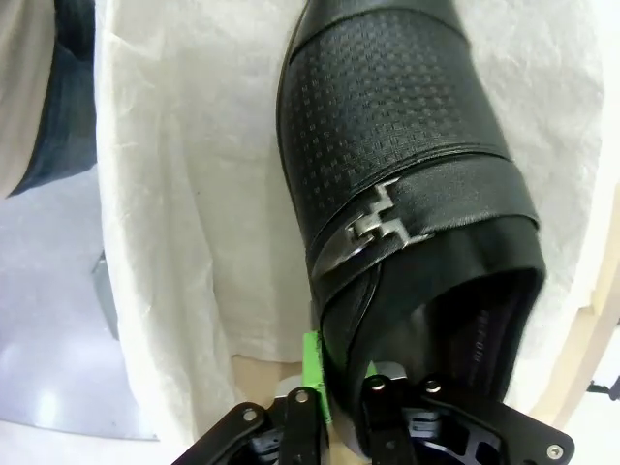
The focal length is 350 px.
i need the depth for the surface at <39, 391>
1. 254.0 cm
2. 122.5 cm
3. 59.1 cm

2. 122.5 cm

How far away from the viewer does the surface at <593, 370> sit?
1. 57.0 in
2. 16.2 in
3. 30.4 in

2. 16.2 in

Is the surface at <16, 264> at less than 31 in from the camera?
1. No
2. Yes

1. No

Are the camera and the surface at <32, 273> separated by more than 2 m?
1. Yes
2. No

2. No

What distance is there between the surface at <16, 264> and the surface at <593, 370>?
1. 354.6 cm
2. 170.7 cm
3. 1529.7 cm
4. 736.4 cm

2. 170.7 cm

